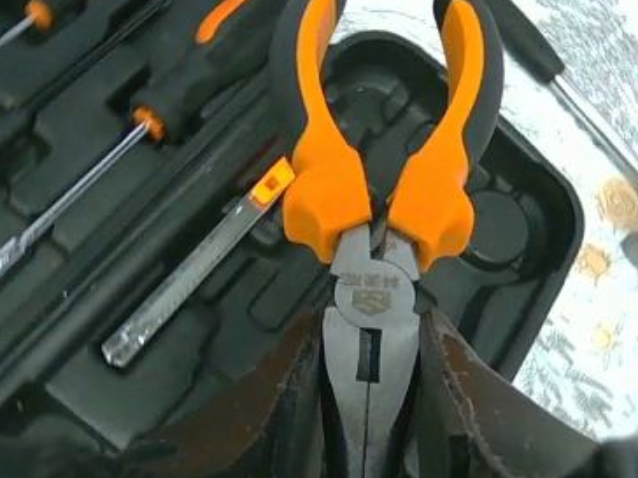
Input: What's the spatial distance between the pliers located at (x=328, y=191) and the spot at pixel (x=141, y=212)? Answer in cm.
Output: 14.1 cm
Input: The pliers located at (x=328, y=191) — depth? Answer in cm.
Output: 14.1 cm
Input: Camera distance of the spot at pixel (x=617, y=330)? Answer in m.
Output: 0.328 m
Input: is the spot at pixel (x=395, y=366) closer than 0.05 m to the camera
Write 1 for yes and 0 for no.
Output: 0
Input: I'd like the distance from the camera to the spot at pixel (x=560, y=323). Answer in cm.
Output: 32.3 cm
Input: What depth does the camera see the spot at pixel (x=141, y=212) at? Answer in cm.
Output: 26.5 cm
